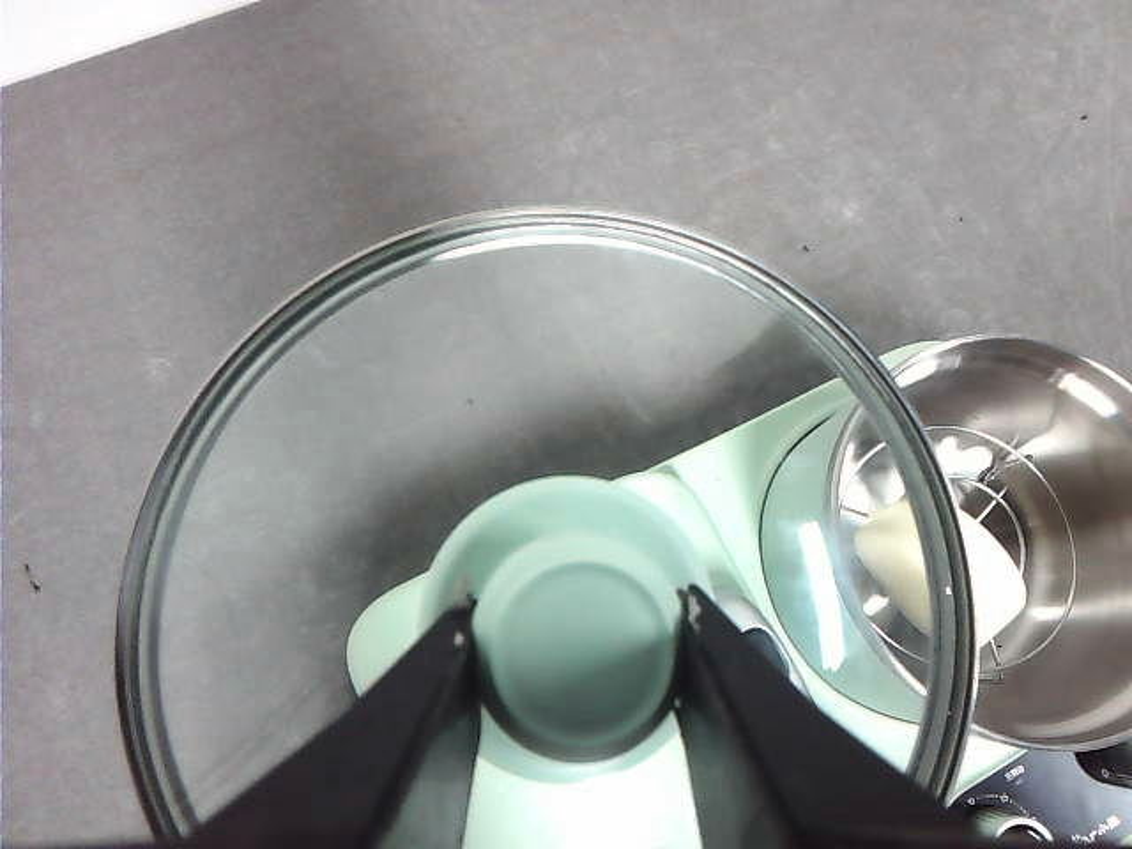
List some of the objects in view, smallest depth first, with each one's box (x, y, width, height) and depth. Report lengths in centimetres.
white food piece: [854, 499, 172, 148], 32.4 cm
stainless steel pot: [830, 338, 302, 412], 36.9 cm

